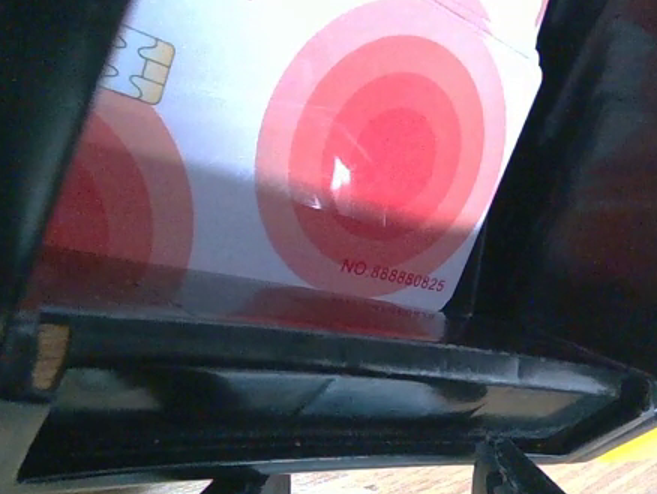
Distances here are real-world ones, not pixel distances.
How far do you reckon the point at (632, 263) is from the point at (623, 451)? 4.0 centimeters.
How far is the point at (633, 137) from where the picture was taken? 11.7 centimeters.
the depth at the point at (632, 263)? 11.1 centimeters.
